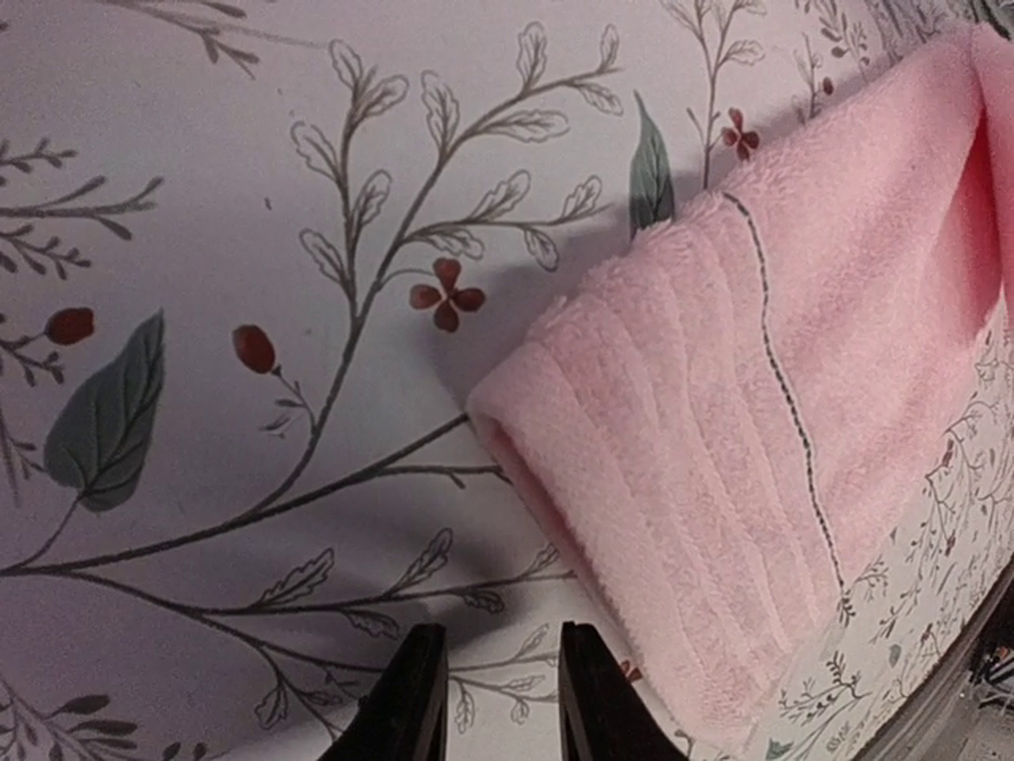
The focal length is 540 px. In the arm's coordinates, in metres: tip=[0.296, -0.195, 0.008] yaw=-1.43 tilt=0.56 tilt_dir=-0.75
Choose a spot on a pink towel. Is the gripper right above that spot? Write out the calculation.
Pink towel: pixel (716, 424)
Spot straight below the gripper: (488, 628)
Gap right in the picture ~ 0.052 m
Gap up in the picture ~ 0.038 m
Picture right, in the arm's axes = (cos(yaw), sin(yaw)) = (cos(-1.43), sin(-1.43)) = (0.140, -0.990)
Picture up, in the arm's axes = (-sin(yaw), cos(yaw)) = (0.990, 0.140)
Move = gap right * picture right + gap up * picture up = 0.052 * (0.140, -0.990) + 0.038 * (0.990, 0.140) = (0.045, -0.046) m
Target = tip + move = (0.296, -0.195) + (0.045, -0.046) = (0.341, -0.241) m
Length of the move = sqrt(0.045**2 + (-0.046)**2) = 0.064 m
Lined up (within 0.02 m)? 0.064 >= 0.02, so no
